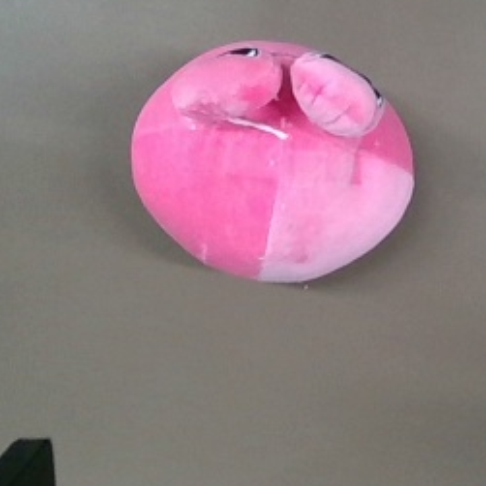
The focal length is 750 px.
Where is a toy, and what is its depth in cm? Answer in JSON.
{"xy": [273, 161], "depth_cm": 44.5}
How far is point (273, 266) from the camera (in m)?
0.476
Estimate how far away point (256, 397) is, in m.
0.599
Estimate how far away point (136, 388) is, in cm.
59.6
